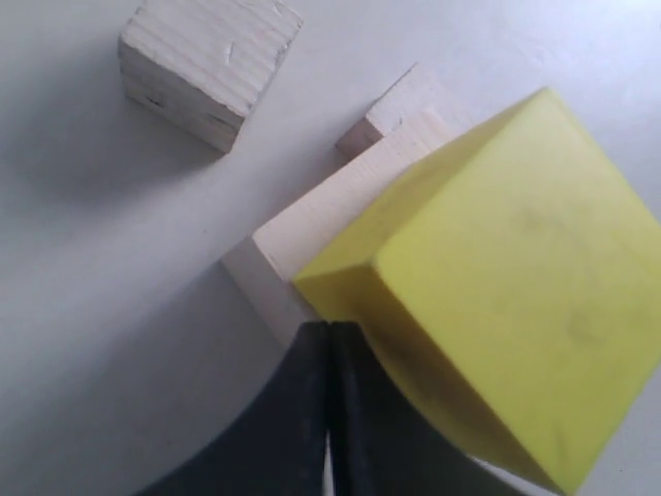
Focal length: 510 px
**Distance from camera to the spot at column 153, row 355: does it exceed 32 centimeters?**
no

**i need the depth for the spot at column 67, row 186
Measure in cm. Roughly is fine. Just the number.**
21

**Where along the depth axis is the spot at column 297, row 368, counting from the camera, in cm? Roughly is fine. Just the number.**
9

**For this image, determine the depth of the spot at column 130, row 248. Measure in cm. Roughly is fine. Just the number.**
21

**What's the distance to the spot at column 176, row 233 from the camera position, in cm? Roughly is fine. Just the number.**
22

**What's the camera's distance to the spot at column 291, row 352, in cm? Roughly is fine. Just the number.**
10

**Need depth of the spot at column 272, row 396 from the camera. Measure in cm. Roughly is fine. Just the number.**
8

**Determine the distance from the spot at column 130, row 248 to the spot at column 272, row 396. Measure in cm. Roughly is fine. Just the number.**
15

